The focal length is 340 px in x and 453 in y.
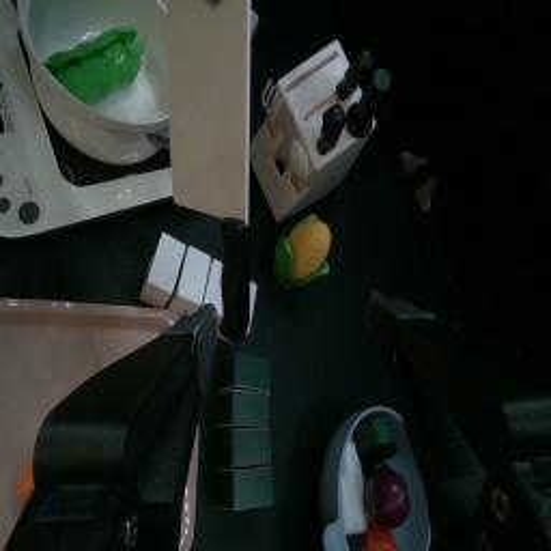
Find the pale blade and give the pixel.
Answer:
[205,112]

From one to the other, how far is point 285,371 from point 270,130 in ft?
0.620

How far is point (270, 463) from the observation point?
0.280 meters

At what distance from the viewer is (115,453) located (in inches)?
2.75

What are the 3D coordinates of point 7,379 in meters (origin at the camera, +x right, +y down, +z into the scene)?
(-0.184, 0.054, 0.228)

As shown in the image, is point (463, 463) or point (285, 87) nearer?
point (463, 463)

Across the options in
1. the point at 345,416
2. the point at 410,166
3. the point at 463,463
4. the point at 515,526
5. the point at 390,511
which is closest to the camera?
the point at 515,526

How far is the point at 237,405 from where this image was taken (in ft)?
0.911

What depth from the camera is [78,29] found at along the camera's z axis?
0.884 feet

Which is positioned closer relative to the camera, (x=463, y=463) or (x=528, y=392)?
(x=528, y=392)

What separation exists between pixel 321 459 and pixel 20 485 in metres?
0.249

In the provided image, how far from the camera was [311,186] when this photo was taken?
342mm

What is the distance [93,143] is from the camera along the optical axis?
24.8 cm

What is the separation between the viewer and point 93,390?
8.2 centimetres

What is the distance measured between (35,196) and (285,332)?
0.777ft

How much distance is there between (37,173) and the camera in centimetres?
24.5

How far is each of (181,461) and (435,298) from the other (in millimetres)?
502

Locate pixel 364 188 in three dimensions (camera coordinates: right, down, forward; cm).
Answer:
(13.1, -9.6, 50.8)

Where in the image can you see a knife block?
[321,119]
